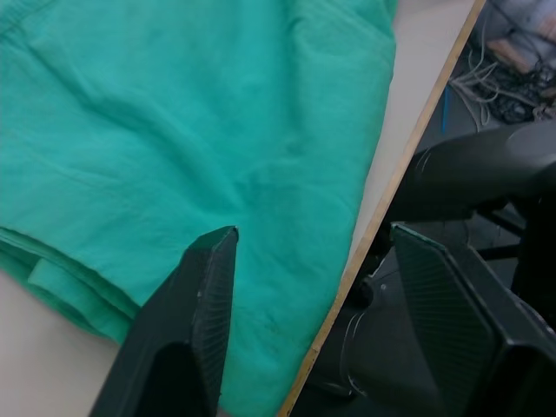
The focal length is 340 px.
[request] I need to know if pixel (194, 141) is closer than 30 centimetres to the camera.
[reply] yes
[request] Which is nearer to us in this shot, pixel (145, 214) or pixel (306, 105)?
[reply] pixel (145, 214)
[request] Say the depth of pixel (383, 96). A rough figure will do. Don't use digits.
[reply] fifteen centimetres
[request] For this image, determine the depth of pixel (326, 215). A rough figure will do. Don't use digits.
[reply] twelve centimetres
